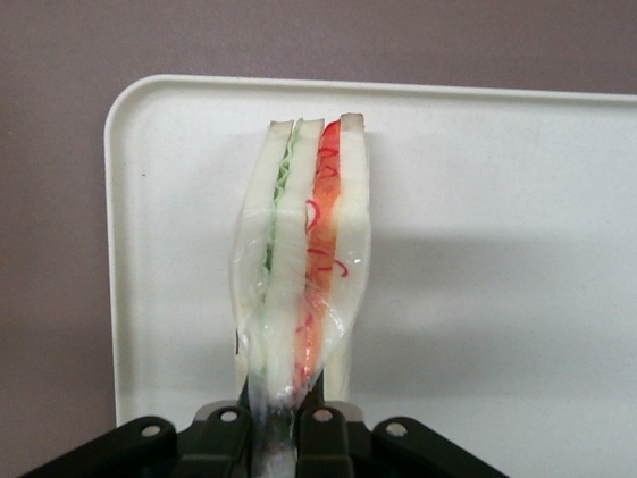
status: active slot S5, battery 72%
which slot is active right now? slot S5
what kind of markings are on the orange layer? it has thin, curvy red lines on it.
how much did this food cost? can't tell from the photo
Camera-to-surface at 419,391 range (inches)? 10.4 inches
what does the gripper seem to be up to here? it looks like it's picking up or placing a wrapped sandwich on a tray.
